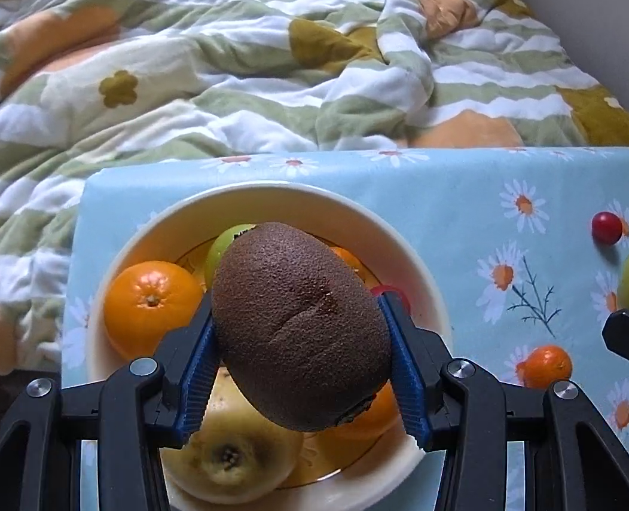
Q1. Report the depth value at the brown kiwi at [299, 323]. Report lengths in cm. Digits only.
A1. 9.4

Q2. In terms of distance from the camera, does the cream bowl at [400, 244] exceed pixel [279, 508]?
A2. Yes

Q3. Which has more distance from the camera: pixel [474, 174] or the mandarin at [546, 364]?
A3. pixel [474, 174]

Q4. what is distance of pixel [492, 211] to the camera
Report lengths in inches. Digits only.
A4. 10.8

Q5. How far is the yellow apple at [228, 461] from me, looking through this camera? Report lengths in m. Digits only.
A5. 0.137

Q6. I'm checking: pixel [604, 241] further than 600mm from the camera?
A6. No

